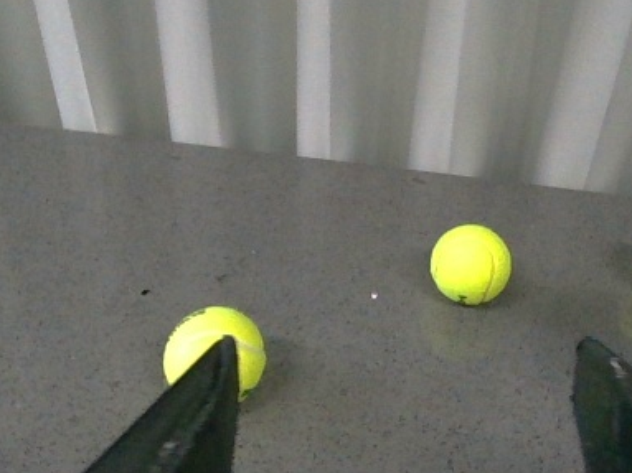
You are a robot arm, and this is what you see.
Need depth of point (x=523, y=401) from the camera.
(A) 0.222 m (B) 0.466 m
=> B
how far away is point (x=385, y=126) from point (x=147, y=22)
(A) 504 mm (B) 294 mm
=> B
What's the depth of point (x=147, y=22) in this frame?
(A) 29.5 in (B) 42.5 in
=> A
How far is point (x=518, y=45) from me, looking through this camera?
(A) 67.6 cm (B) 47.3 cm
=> A
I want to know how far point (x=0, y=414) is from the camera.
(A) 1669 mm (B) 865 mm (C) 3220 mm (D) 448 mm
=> D
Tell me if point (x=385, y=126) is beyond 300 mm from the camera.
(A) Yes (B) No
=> A
